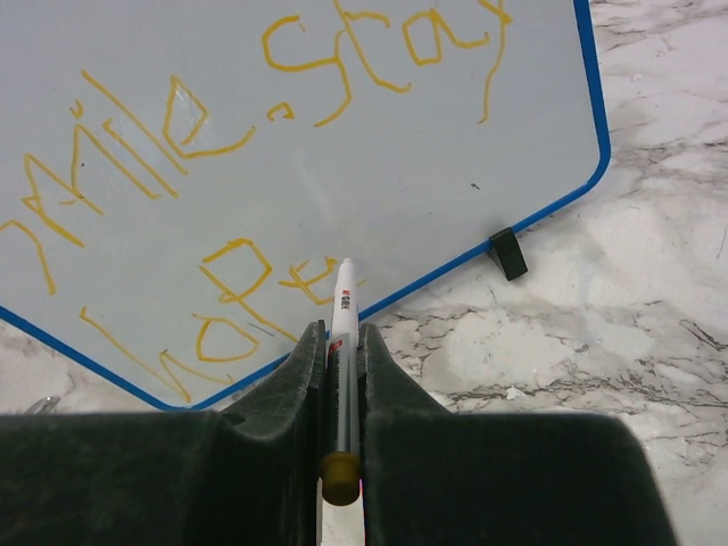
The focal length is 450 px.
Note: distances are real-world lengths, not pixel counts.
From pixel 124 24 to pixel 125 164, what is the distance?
5.3 centimetres

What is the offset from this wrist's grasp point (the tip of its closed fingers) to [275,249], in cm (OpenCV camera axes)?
(-3.9, -3.3, 7.1)

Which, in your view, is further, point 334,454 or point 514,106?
point 514,106

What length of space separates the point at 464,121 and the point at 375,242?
72mm

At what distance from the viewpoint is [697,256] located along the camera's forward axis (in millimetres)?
233

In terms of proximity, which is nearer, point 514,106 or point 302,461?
point 302,461

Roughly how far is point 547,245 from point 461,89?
11.7 cm

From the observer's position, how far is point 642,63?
0.929ft

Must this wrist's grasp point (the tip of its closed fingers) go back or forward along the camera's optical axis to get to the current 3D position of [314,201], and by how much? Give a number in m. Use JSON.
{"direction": "forward", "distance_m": 0.058}

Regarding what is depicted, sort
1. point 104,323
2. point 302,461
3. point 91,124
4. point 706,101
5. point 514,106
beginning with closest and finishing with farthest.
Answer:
point 302,461 → point 91,124 → point 514,106 → point 104,323 → point 706,101

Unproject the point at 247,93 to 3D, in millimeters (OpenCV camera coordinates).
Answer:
(-47, -71, 172)

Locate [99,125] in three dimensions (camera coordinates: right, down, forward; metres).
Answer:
(-0.103, -0.058, 0.170)

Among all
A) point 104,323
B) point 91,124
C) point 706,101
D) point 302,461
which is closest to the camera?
point 302,461

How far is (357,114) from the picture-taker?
0.186m

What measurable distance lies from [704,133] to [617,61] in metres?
0.075

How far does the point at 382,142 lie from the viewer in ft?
0.641

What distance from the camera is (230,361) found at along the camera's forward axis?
0.856 feet

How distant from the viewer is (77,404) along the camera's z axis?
340mm

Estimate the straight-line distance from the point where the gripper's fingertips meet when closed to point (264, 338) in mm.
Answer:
120

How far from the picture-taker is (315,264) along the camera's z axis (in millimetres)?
231

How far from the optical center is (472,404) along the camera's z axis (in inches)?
9.65

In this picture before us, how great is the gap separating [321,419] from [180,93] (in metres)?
0.137

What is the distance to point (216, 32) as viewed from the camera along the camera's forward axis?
0.158 m

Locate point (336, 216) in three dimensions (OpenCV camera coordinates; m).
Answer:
(-0.015, -0.029, 0.215)

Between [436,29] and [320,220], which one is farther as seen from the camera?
[320,220]

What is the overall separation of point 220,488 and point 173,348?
22.4cm

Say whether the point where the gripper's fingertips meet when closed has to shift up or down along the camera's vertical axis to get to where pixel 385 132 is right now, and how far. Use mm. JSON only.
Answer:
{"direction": "up", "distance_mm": 82}
